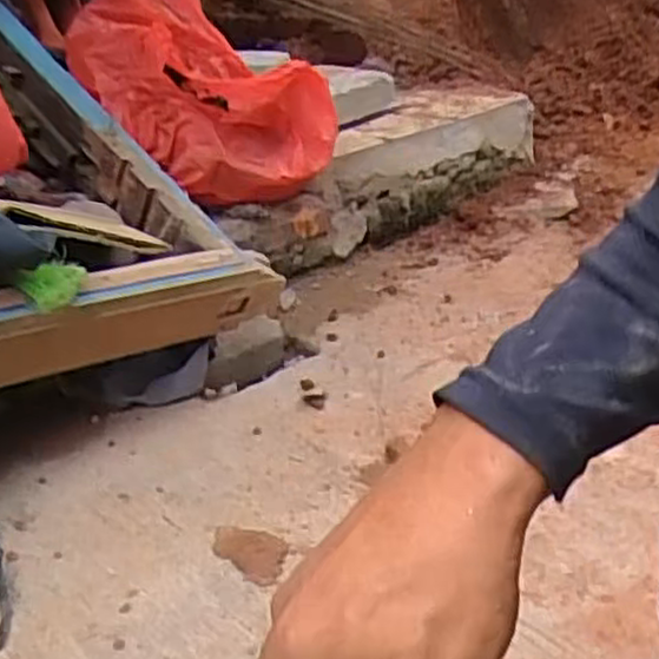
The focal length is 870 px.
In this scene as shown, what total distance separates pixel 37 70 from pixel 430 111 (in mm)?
1002

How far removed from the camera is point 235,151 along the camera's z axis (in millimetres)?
1391

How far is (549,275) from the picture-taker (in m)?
1.692

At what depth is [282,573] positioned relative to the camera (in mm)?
885

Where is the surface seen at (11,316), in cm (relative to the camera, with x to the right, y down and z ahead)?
(-33.7, -1.4, 90.9)

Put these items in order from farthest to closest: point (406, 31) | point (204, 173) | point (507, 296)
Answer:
point (406, 31)
point (507, 296)
point (204, 173)

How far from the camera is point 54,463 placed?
40.92 inches

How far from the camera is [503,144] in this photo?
2.145 m

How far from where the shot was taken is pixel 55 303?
92.0 centimetres

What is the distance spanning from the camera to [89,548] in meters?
0.909

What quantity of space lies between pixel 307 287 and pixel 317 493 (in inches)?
22.74

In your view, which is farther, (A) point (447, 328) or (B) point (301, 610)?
(A) point (447, 328)

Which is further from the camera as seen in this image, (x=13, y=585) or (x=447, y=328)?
(x=447, y=328)

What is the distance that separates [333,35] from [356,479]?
5.704ft

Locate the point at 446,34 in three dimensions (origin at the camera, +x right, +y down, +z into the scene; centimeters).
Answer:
(33.6, -85.1, 256.9)

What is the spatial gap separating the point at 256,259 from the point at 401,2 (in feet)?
5.485

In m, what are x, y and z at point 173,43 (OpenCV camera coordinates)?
(-0.245, -0.450, 1.375)

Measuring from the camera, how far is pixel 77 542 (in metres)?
0.915

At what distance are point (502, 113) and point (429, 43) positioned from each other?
0.431 m

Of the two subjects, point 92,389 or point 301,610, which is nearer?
point 301,610

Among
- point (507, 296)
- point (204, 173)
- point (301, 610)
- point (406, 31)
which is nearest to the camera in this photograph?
point (301, 610)

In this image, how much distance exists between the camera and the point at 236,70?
55.19 inches

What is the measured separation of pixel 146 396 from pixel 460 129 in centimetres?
113.9
